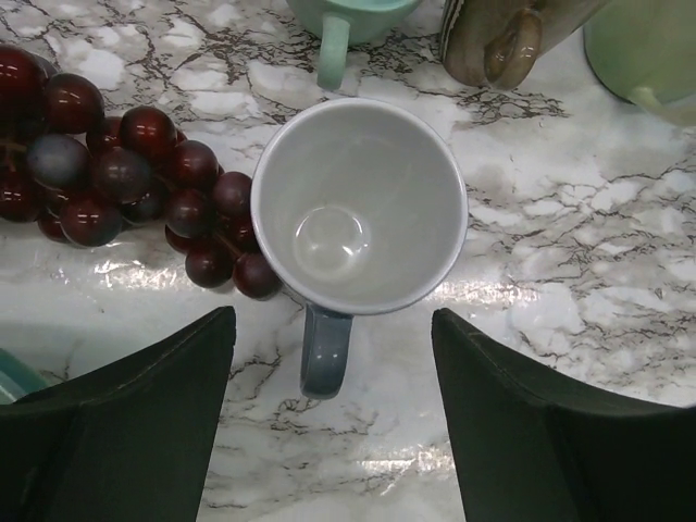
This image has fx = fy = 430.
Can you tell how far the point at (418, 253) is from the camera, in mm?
155 mm
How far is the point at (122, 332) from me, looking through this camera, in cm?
19.6 cm
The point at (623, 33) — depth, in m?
0.228 m
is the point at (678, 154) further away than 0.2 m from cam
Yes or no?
Yes
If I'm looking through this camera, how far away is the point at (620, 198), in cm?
25.1 cm
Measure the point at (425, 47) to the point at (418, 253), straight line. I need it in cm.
14.9 cm
